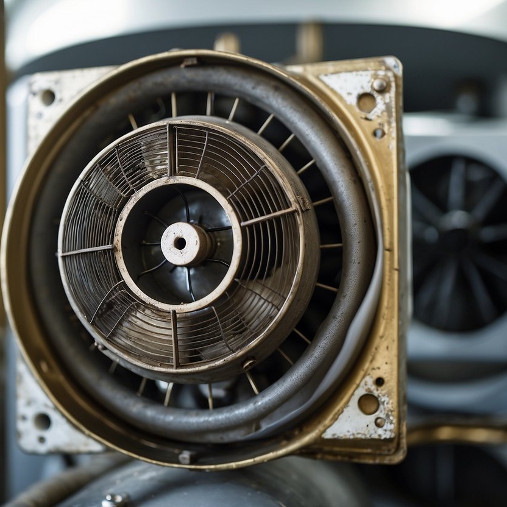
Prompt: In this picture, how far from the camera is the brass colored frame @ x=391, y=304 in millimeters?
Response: 806

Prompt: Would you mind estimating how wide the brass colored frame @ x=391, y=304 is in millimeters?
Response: 390

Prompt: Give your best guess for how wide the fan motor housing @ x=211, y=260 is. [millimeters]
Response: 400

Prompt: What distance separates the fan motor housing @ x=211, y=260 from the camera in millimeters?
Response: 831

